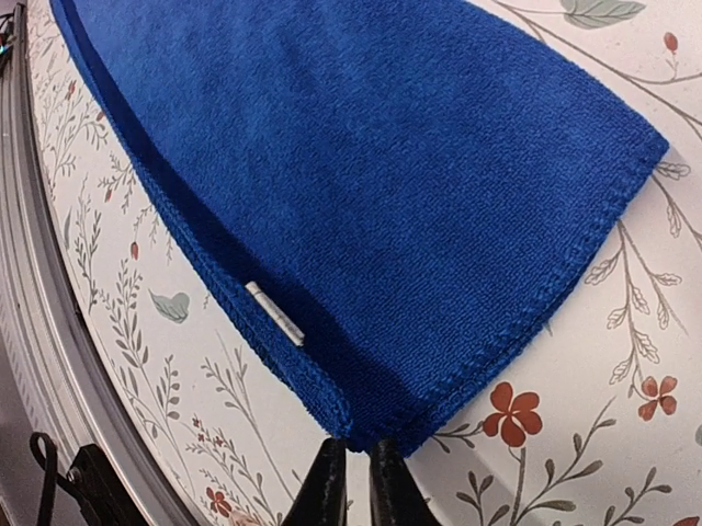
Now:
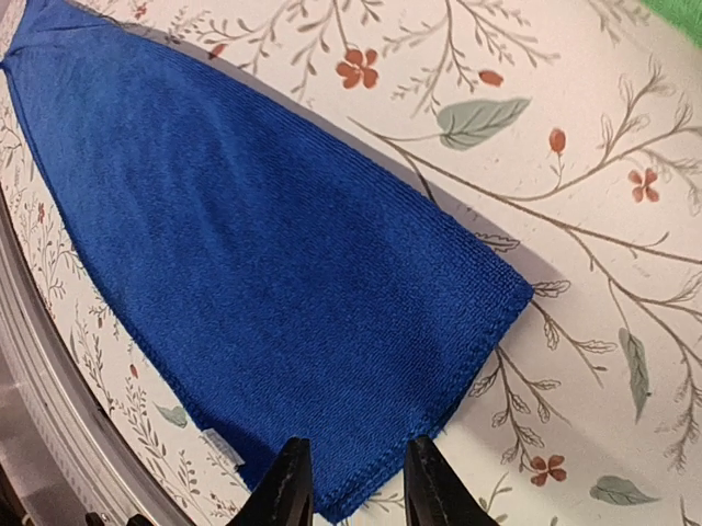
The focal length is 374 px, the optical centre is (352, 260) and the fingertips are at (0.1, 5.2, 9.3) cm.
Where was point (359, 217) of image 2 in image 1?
[475, 61]
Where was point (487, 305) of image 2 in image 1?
[620, 155]
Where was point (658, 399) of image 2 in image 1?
out of view
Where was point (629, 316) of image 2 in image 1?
out of view
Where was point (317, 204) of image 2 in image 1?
[426, 47]
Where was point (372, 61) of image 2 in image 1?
out of view
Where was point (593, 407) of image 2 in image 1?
out of view
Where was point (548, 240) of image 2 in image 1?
[669, 122]
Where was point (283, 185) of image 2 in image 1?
[388, 28]
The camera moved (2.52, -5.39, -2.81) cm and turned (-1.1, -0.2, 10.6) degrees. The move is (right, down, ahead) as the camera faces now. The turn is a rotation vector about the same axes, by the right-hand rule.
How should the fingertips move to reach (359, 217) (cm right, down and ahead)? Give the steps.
In image 1: (475, 61)
Lens distortion: too large to triangulate
Depth ≈ 12.7 cm
Right of the camera = (x − centre x) × depth / focal length = (359 − 352) × 12.7 / 374 = 0.2 cm
Down from the camera = (y − centre y) × depth / focal length = (217 − 260) × 12.7 / 374 = -1.5 cm
From the fingertips = (right, down, depth) − fingertips = (0.2, -1.5, 12.7) − (0.1, 5.2, 9.3) = (0.1, -6.7, 3.4) cm
Would the fingertips close on that exact spot? no
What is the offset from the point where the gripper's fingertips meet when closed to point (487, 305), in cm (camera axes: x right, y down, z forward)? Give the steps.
In image 1: (620, 155)
Lens distortion: too large to triangulate
Depth ≈ 11.1 cm
Right of the camera ≈ 4.2 cm
Down from the camera ≈ 1.4 cm
From the fingertips = (right, down, depth) − fingertips = (4.2, 1.4, 11.1) − (0.1, 5.2, 9.3) = (4.1, -3.8, 1.8) cm
Would the fingertips close on that exact spot? no
